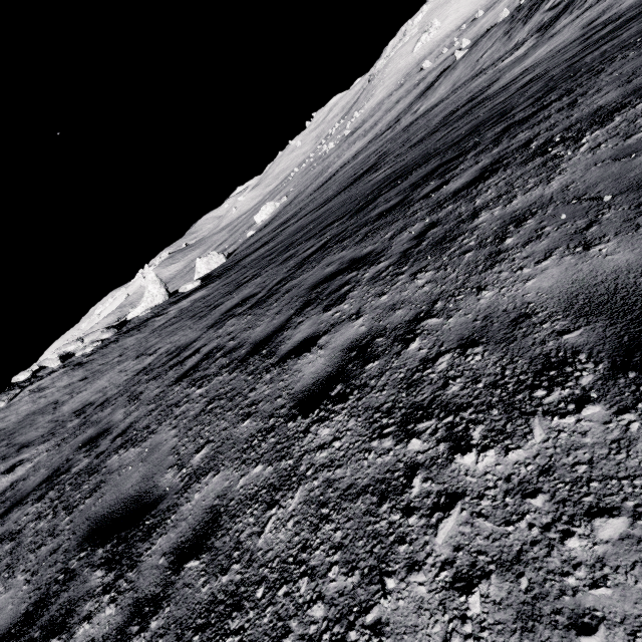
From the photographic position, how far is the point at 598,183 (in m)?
2.70

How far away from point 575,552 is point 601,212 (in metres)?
2.36

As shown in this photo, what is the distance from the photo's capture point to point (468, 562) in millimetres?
1214

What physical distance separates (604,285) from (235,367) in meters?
4.03

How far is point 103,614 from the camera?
2.21 metres

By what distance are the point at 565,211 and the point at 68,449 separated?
9.18m

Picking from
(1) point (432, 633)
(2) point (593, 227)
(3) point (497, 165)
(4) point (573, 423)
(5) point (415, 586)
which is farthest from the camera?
(3) point (497, 165)

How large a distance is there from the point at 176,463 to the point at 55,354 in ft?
66.6

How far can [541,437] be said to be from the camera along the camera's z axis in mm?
1399

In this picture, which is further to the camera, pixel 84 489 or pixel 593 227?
pixel 84 489

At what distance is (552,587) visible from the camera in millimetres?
1032

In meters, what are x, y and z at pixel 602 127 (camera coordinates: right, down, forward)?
(3.14, -2.15, 3.58)

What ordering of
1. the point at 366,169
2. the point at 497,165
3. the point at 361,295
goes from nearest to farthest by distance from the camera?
1. the point at 361,295
2. the point at 497,165
3. the point at 366,169

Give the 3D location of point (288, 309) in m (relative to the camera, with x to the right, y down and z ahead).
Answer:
(-0.53, -0.19, 5.22)

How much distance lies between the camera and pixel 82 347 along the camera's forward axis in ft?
60.1

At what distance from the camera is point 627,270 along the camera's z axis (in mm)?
1803

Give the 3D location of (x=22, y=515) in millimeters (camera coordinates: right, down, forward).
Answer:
(-4761, 3097, 5121)

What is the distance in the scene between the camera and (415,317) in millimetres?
2738

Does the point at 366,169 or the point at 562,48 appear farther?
the point at 366,169

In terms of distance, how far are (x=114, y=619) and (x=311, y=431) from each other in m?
1.74

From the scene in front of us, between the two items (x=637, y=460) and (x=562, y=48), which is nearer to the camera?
(x=637, y=460)

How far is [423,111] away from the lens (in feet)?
115

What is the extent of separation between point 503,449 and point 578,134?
432 centimetres
